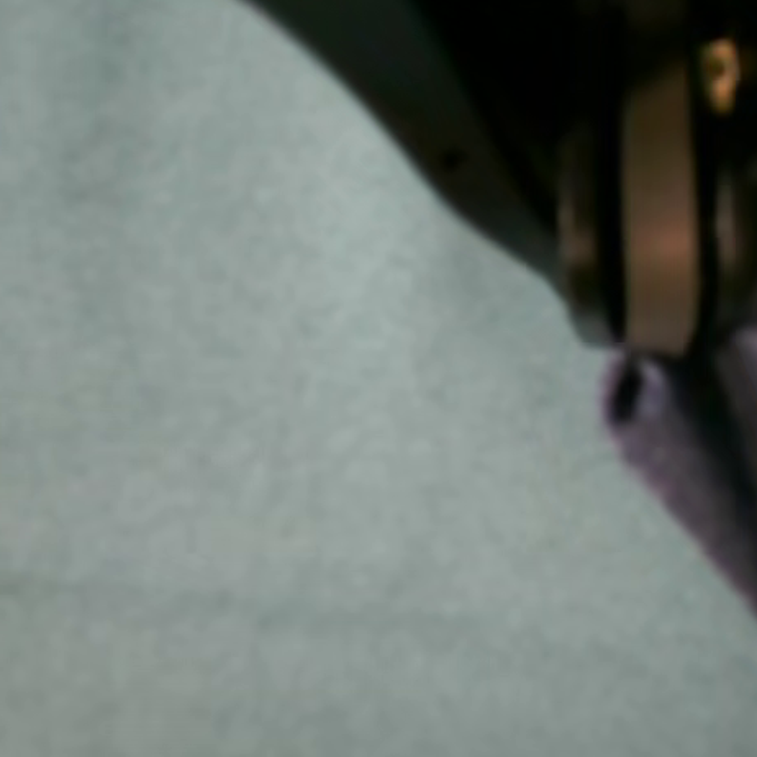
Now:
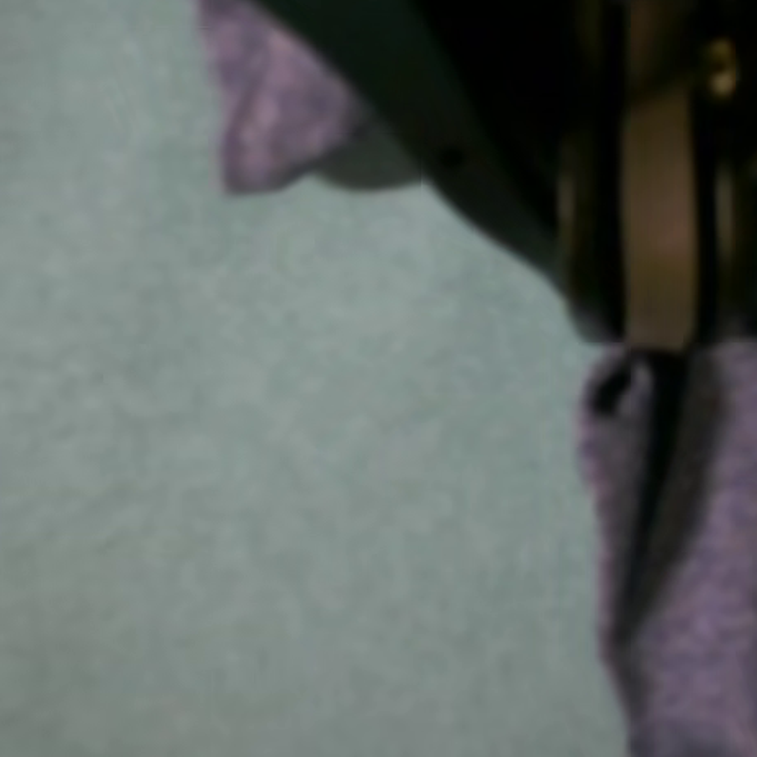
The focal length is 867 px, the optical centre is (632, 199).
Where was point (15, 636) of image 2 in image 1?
[45, 51]
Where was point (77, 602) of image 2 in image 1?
out of view
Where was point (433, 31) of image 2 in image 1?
on the gripper
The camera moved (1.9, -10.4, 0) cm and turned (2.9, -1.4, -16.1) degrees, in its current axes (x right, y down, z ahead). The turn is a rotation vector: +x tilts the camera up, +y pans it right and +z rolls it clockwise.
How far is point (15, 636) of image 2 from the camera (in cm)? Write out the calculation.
Same point in image 1: (45, 51)
Lens distortion: too large to triangulate
Estimated depth ≈ 13.3 cm
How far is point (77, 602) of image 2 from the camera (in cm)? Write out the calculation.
Same point in image 1: out of view, so can't triangulate
Estimated depth ≈ 13.2 cm
